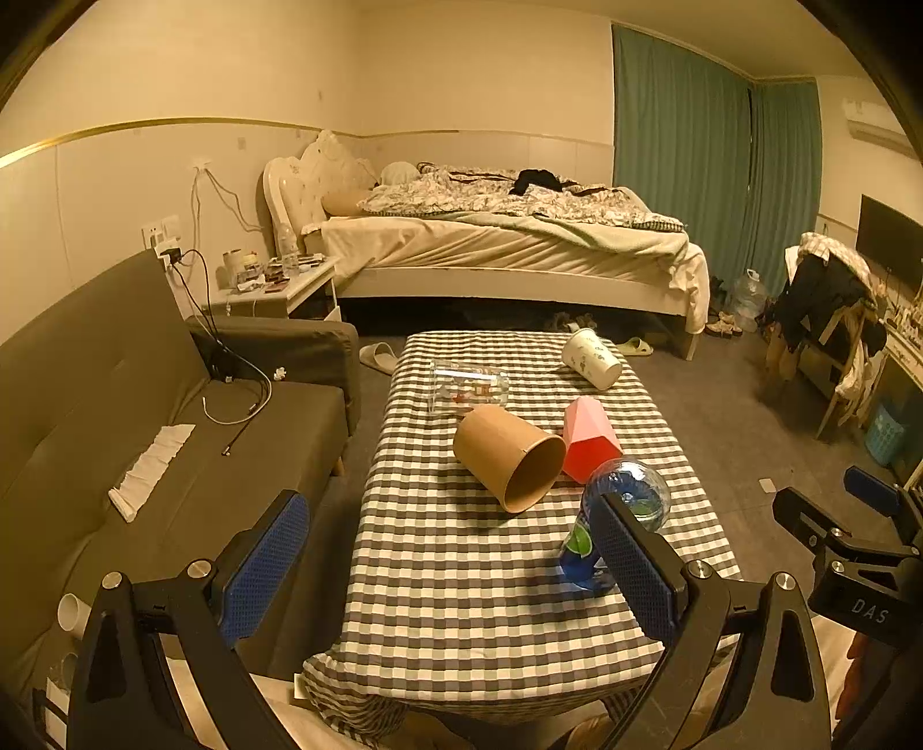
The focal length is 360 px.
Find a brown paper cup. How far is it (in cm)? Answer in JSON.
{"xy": [517, 459], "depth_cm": 29.9}
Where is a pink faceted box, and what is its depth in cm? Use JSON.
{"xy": [591, 441], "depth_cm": 34.1}
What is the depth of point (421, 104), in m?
2.143
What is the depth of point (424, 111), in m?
2.182
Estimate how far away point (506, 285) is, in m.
1.494
